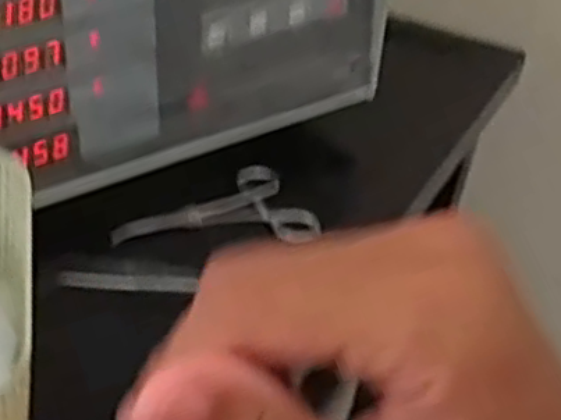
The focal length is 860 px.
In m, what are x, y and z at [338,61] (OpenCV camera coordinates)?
(0.037, -0.101, 0.604)

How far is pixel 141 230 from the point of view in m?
0.51

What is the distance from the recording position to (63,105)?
465 mm

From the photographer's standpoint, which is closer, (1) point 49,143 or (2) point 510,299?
(2) point 510,299

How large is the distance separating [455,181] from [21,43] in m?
0.38

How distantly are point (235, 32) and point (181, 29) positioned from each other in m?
0.04

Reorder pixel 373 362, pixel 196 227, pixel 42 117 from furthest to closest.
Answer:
pixel 196 227 → pixel 42 117 → pixel 373 362

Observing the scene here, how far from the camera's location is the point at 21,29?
431mm

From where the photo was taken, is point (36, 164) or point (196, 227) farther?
point (196, 227)

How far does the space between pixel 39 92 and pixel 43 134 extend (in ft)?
0.08

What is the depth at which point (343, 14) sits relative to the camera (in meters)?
0.59

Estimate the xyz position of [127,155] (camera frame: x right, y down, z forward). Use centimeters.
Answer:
(-9.0, -3.2, 50.7)

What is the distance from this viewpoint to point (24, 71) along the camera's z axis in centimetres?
44.1

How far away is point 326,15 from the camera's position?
1.899 feet

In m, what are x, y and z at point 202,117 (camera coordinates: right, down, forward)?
(-0.049, -0.058, 0.541)

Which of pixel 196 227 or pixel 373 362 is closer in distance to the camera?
pixel 373 362

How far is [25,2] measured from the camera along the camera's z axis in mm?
427

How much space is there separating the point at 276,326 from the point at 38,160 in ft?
1.03

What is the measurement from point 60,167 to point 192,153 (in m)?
0.10

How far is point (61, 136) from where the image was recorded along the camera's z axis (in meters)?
0.47

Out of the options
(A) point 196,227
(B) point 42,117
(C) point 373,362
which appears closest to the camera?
(C) point 373,362

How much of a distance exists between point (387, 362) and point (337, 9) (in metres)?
0.43

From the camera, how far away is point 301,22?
0.57m
